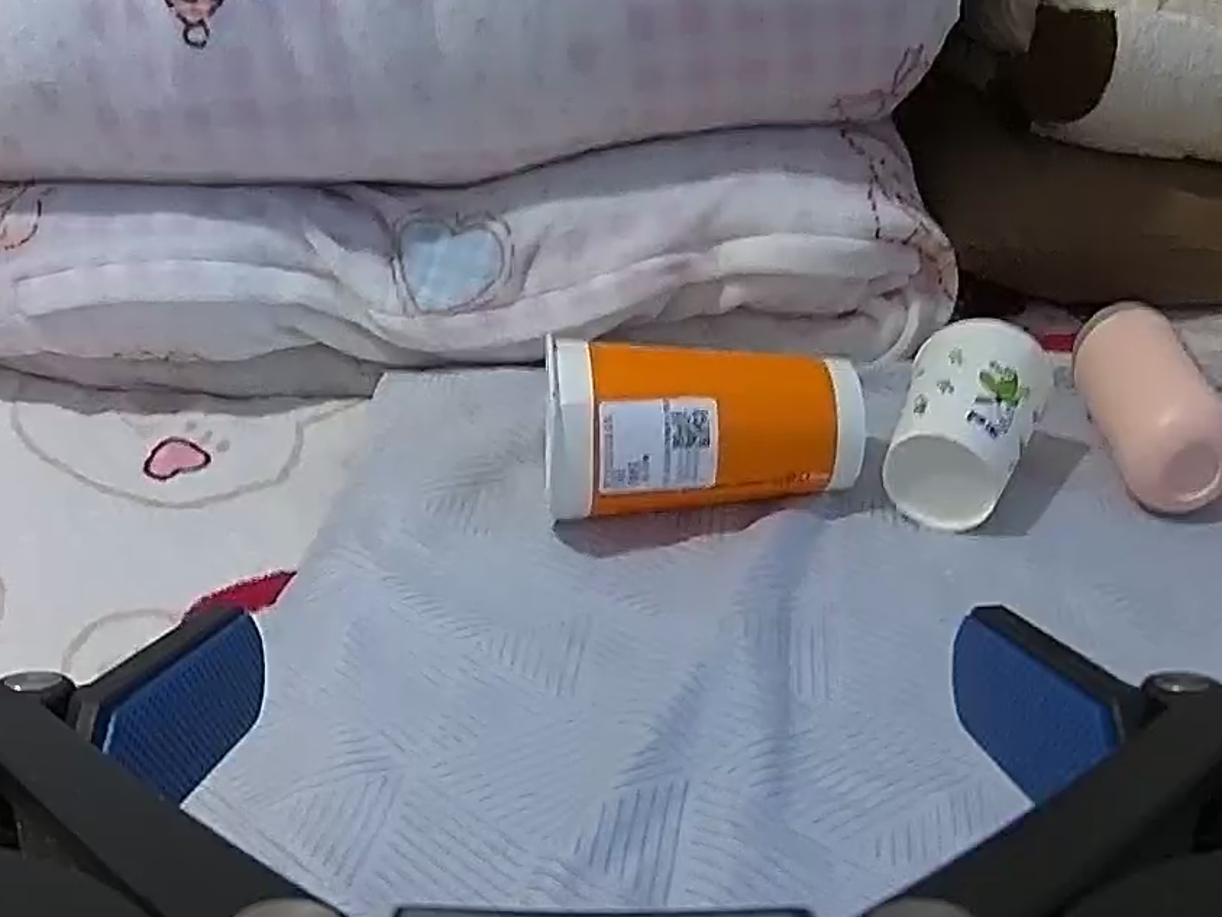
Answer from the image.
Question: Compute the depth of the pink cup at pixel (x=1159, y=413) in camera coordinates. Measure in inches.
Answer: 17.4 inches, roughly.

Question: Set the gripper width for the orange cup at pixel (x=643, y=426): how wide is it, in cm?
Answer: It measures about 6.6 centimeters.

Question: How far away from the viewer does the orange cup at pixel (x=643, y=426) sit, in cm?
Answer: Depth: 44.3 centimeters.

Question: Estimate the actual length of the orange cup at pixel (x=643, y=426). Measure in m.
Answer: 0.138 meters, roughly.

